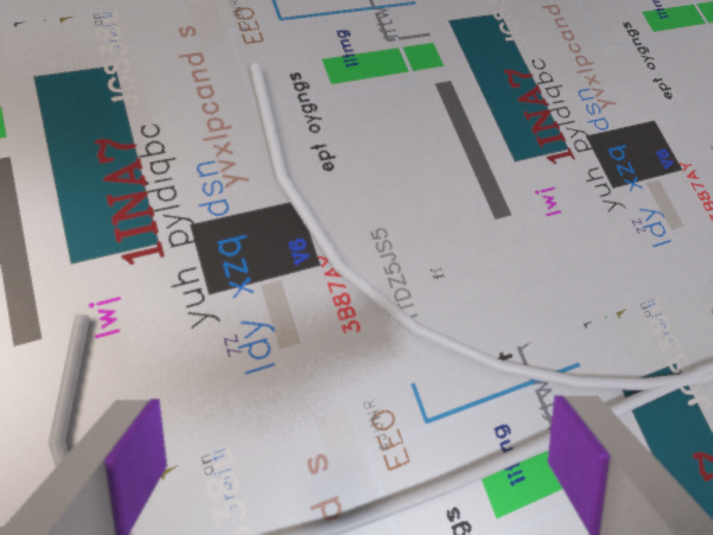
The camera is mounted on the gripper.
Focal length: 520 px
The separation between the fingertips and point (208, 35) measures 17.3 cm.
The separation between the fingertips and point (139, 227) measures 11.3 cm.
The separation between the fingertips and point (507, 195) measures 13.5 cm.
